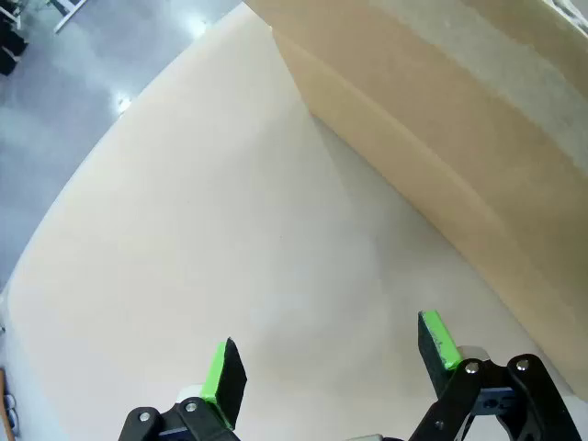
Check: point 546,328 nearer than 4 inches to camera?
No
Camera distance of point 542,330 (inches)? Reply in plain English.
That's 6.4 inches.
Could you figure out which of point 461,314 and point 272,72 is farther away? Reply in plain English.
Point 272,72 is farther.
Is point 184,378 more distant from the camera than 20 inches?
No
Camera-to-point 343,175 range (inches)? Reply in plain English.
Roughly 10.0 inches from the viewpoint.
